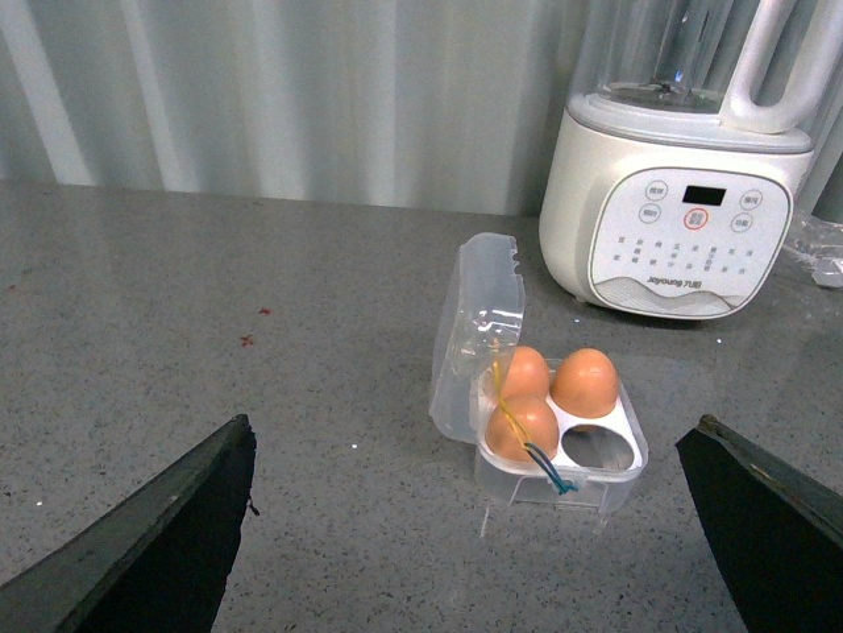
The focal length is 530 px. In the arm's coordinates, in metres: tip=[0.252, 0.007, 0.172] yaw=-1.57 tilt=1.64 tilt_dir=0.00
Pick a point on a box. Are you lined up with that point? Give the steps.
Box: at (601, 455)
Going straight down, the gripper lands: below the picture
Offset right in the picture ≈ 0.105 m
Offset up in the picture ≈ 0.168 m
Picture right, in the arm's axes = (cos(yaw), sin(yaw)) = (cos(-1.57), sin(-1.57)) = (0.001, -1.000)
Picture up, in the arm's axes = (-sin(yaw), cos(yaw)) = (1.000, 0.001)
Move = offset right * picture right + offset up * picture up = 0.105 * (0.001, -1.000) + 0.168 * (1.000, 0.001) = (0.168, -0.105) m
New position = tip + move = (0.252, 0.007) + (0.168, -0.105) = (0.420, -0.098) m
Distance to move = sqrt(0.168^2 + (-0.105)^2) = 0.198 m
Lined up (within 0.02 m)? 0.198 >= 0.02, so no
